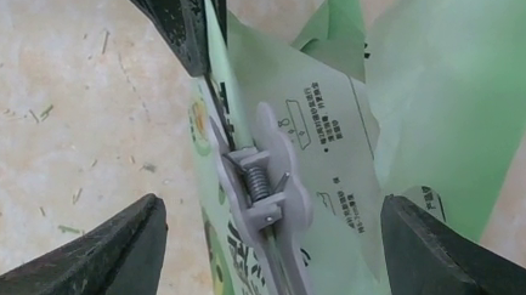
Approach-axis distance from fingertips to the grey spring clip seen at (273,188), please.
0.5 inches

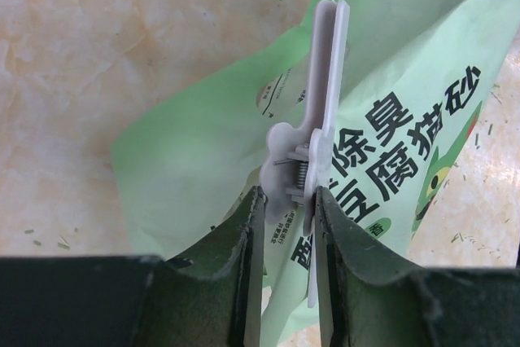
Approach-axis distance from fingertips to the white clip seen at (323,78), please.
1.6 inches

